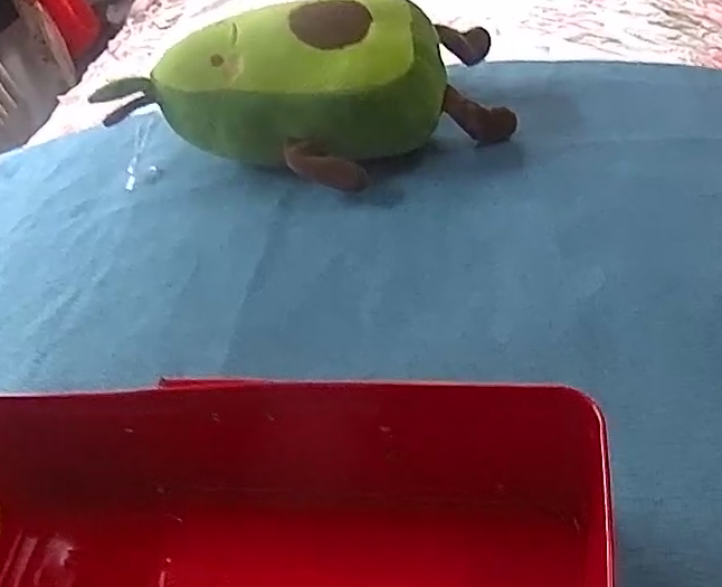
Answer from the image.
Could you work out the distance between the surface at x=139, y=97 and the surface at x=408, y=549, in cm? That's roughly 34.3 centimeters.
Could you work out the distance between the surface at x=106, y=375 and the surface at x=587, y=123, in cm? That's roughly 33.9 centimeters.
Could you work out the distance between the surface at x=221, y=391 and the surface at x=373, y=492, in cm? That's roughly 7.0 centimeters.
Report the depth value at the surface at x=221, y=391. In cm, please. 23.2 centimeters from the camera.
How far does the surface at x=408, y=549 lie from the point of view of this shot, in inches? Its depth is about 9.6 inches.
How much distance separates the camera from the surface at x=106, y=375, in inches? About 13.4 inches from the camera.
